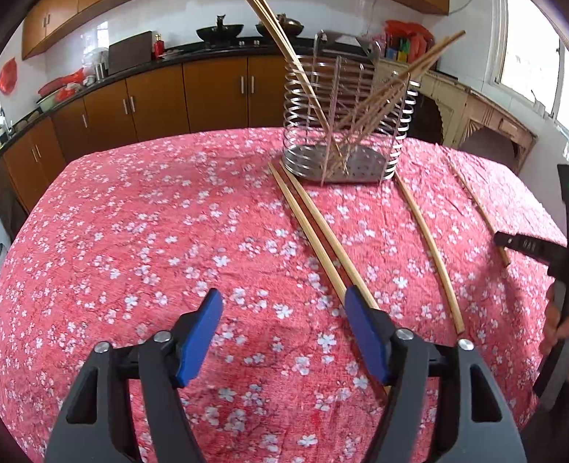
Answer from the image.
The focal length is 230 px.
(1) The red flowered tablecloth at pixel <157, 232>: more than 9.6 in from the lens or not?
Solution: no
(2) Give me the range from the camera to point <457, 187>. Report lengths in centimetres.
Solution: 27.5 cm
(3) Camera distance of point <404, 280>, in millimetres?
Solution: 158 mm
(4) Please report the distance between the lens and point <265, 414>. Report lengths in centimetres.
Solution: 9.3 cm
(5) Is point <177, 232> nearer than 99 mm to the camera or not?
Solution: no
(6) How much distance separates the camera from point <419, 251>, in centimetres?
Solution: 18.0 cm
